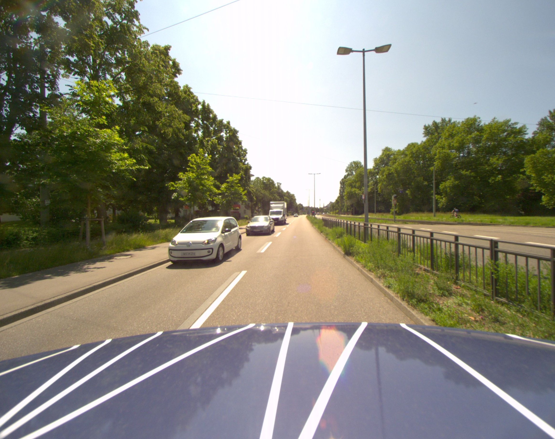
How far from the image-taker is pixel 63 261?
723cm

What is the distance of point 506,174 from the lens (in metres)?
41.2

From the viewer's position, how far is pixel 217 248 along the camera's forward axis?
277 inches

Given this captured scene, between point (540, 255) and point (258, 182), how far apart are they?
54392 mm

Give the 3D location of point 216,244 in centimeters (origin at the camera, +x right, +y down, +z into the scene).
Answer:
(-191, 78, 714)

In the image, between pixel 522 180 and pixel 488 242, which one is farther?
pixel 522 180

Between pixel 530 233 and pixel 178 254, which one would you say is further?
pixel 530 233

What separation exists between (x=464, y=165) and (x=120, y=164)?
2992 inches

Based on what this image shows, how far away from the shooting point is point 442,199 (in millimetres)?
47704

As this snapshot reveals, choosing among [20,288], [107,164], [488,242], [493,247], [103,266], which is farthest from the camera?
[488,242]

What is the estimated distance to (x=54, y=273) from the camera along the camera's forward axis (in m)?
6.61

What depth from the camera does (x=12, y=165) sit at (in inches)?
356

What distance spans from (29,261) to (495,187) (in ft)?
210

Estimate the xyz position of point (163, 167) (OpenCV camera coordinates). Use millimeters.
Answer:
(-10362, -4720, 20607)

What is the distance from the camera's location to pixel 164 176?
24.9m

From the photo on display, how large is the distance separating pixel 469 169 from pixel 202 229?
6771 centimetres

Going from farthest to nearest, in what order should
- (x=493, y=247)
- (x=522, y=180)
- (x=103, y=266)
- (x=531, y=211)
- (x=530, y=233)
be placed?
(x=531, y=211)
(x=522, y=180)
(x=530, y=233)
(x=493, y=247)
(x=103, y=266)

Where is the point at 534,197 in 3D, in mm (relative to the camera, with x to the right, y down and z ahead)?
(57555, -4823, 45002)

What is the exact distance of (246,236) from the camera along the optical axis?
1624 cm

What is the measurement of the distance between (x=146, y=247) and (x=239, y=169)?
26.3m

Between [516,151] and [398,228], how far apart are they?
2010 inches

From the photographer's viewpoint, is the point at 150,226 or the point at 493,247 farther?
the point at 150,226

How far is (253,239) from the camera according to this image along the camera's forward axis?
14.4 meters
